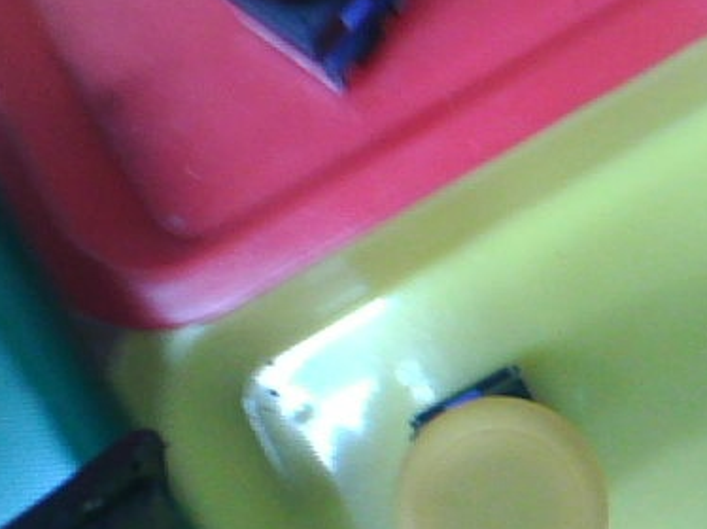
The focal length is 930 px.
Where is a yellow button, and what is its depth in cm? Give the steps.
Pixel: (503, 486)
Endpoints: (399, 507), (605, 507)
Apparent span = 605 - 399 = 206 px
True span ≈ 3.7 cm
Depth = focal length × true span / apparent span = 930 × 3.7 / 206 = 16.7 cm
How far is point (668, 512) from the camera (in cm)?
23.7
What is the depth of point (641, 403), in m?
0.240
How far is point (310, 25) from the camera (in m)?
0.208
